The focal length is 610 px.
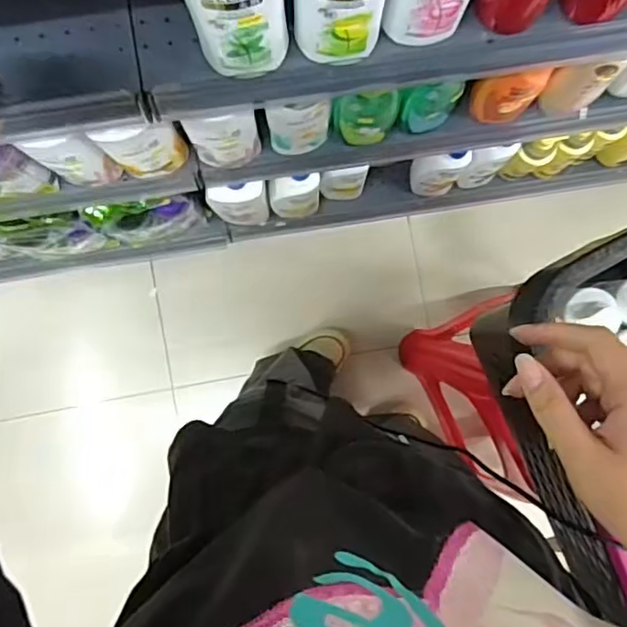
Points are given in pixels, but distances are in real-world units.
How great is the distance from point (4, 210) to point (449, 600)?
0.922 meters

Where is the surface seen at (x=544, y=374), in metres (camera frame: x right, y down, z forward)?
(0.132, 0.034, 0.344)

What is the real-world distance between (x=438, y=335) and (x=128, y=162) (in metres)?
0.675

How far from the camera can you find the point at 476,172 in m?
1.148

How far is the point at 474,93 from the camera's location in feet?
2.908

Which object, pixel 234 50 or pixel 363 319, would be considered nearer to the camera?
pixel 234 50

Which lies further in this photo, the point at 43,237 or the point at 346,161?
the point at 43,237

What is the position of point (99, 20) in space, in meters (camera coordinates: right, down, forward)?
(-0.222, -0.304, 0.634)

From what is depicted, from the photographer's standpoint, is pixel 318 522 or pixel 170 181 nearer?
pixel 318 522

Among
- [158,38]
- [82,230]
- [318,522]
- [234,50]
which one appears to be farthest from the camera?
[82,230]

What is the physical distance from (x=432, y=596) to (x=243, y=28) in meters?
0.459

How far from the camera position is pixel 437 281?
140.5cm

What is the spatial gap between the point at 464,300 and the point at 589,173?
38.7cm

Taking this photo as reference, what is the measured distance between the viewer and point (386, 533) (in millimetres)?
351

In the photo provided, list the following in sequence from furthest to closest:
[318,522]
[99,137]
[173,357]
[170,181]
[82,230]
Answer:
[173,357] > [82,230] > [170,181] > [99,137] > [318,522]

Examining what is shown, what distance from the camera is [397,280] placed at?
1429 mm

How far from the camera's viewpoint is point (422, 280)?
141.0 centimetres

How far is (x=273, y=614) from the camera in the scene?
10.17 inches

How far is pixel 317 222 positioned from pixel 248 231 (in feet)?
0.474

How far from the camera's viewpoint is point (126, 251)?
132.9 centimetres

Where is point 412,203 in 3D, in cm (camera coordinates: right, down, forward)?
(20.7, -23.0, 125.5)

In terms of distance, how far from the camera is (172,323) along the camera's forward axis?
1.402 m

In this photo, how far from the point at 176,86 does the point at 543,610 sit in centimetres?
56.5
